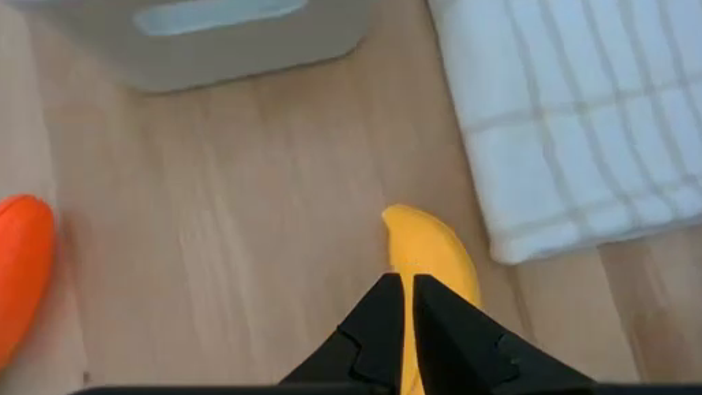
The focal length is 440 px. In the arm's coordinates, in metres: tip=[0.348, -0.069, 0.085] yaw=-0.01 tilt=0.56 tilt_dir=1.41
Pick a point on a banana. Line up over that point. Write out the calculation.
Banana: pixel (434, 260)
Spot straight below the gripper: (376, 304)
Gap right in the image ≈ 0.021 m
Gap up in the image ≈ 0.017 m
Image right, in the arm's axes = (cos(yaw), sin(yaw)) = (cos(-0.01), sin(-0.01)) = (1.000, -0.010)
Image up, in the arm's axes = (-sin(yaw), cos(yaw)) = (0.010, 1.000)
Move = gap right × image right + gap up × image up = 0.021 × (1.000, -0.010) + 0.017 × (0.010, 1.000) = (0.021, 0.017) m
Goal = tip + move = (0.348, -0.069) + (0.021, 0.017) = (0.369, -0.052) m
Length of the move = √(0.021² + 0.017²) = 0.027 m
Lined up before the move (within 0.02 m)? 0.027 ≥ 0.02, so no
